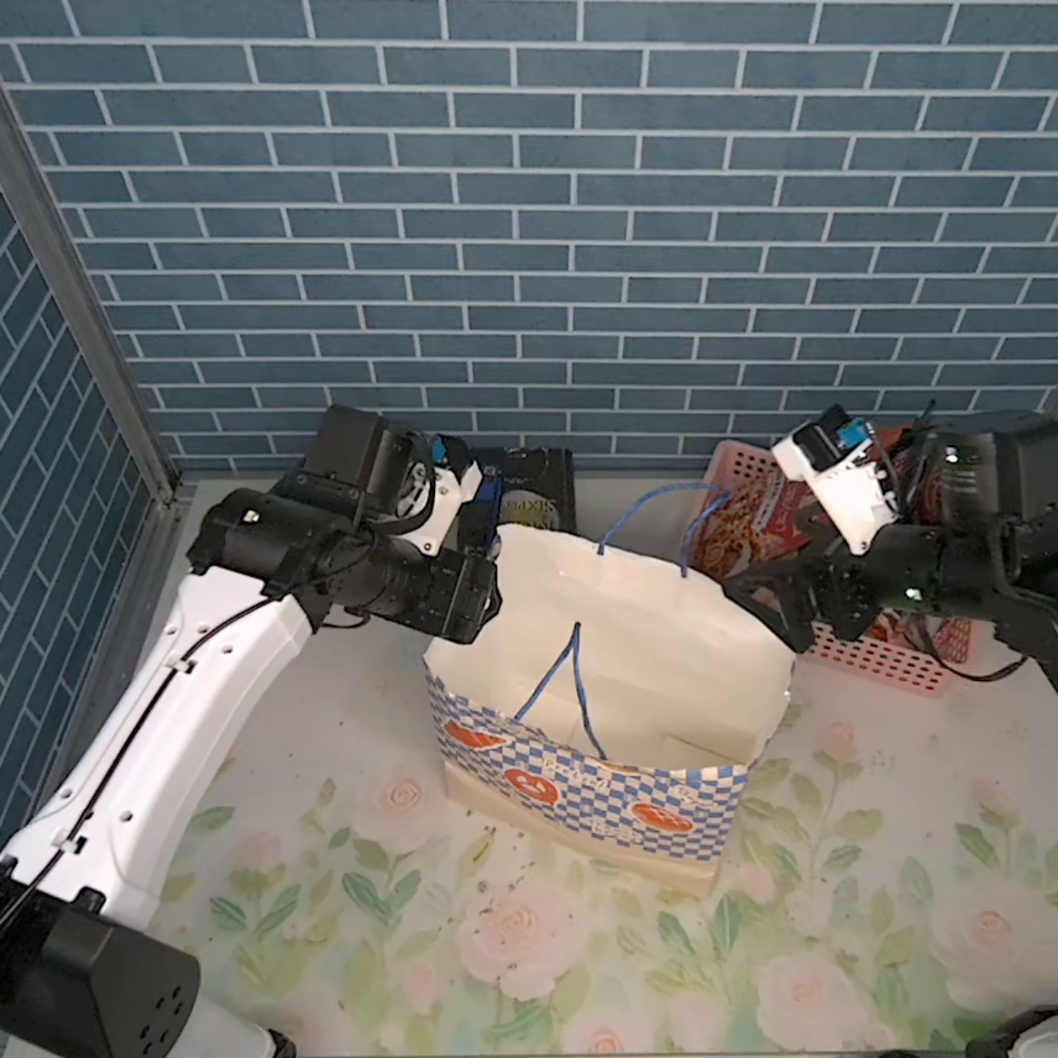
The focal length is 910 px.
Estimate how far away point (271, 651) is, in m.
0.500
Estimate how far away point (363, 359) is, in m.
1.139
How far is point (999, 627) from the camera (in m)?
0.517
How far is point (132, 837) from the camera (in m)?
0.429
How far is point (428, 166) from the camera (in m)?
0.947
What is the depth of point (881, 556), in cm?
59.4
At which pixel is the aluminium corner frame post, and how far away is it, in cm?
(27, 162), 92.0 cm
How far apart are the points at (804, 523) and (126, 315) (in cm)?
83.6
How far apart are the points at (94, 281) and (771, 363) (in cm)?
80.6
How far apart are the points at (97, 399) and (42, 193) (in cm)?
25.8
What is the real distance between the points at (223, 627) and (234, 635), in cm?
0.7
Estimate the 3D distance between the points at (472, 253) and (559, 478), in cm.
32.6
